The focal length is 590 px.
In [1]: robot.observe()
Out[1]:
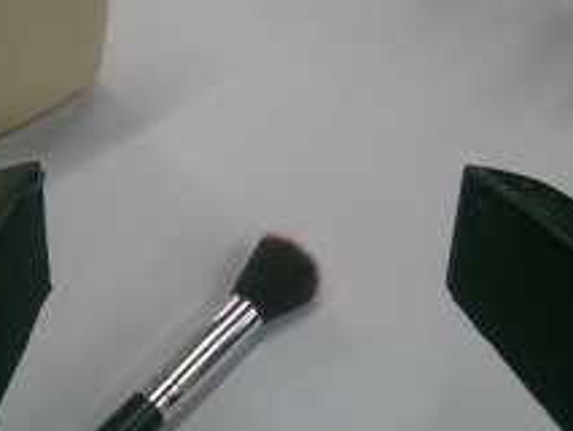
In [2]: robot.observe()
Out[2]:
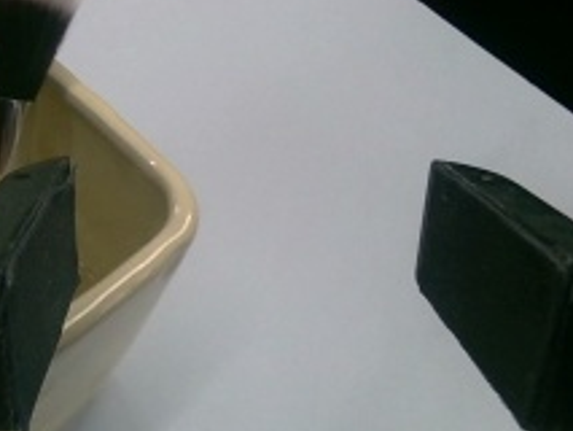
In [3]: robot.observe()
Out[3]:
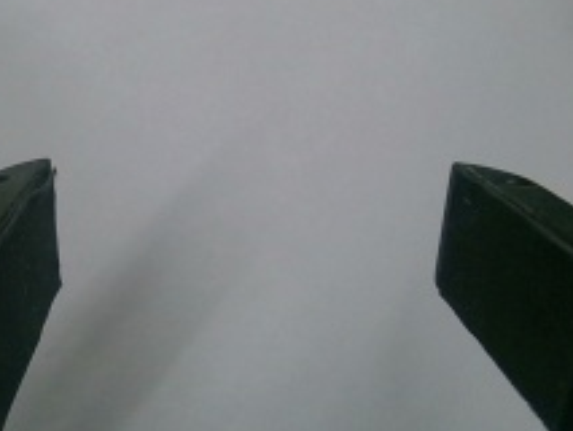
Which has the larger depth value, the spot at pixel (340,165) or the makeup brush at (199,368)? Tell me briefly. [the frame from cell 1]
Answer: The spot at pixel (340,165).
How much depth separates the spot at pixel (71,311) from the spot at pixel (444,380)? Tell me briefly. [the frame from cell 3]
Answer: Around 30 mm, I think.
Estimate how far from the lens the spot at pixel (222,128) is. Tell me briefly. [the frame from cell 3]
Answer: Around 176 mm.
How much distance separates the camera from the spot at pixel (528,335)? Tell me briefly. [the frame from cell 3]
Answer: Roughly 88 mm from the viewpoint.
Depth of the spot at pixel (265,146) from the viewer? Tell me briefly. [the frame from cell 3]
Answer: 179 mm or so.
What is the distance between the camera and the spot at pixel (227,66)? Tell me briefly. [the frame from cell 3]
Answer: Looks like 187 mm.
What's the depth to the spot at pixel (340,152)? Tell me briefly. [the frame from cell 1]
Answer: 272 mm from the camera.
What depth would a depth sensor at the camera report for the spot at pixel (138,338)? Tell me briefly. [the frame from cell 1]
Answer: It's 185 mm away.
